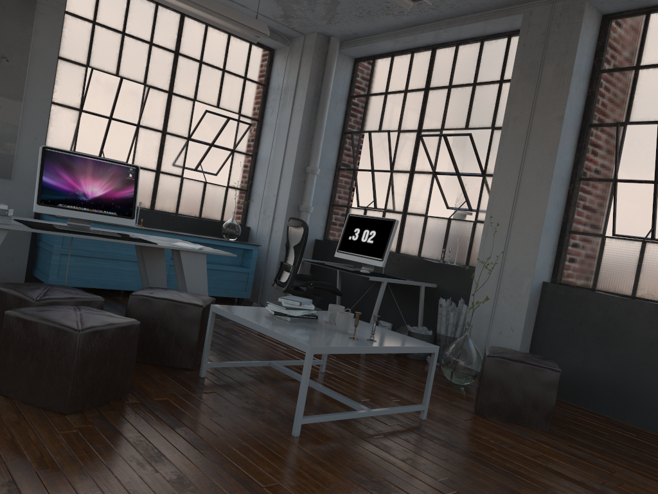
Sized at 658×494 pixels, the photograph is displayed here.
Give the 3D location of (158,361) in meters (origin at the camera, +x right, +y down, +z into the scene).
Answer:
(-1.06, 0.61, 3.52)

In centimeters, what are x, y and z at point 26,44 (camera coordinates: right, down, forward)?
(-275, -199, 519)

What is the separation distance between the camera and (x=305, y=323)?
11.0 feet

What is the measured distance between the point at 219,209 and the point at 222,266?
102cm

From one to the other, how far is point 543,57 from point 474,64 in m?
1.03

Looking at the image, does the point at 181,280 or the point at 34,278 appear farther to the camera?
the point at 34,278

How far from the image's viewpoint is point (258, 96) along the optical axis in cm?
721

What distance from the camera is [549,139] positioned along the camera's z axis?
4.67 m

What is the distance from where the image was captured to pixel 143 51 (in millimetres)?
6205

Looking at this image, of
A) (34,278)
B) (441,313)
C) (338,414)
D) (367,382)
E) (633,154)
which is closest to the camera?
(338,414)

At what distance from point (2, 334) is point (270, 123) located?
5.03m

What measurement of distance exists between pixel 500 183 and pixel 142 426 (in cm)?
365

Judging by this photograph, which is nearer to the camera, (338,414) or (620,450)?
(338,414)

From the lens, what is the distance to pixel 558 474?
9.35 ft

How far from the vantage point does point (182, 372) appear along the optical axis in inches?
137

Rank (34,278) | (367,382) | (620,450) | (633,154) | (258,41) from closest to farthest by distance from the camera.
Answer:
1. (620,450)
2. (367,382)
3. (633,154)
4. (34,278)
5. (258,41)

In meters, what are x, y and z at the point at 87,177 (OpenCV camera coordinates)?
(-1.77, -0.63, 4.19)

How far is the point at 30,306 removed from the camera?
116 inches

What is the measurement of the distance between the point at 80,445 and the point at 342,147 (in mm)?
5402

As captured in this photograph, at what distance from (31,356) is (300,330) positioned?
129 cm

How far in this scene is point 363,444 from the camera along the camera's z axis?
2.80m

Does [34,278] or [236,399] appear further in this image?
[34,278]

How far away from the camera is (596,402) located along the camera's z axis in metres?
4.35
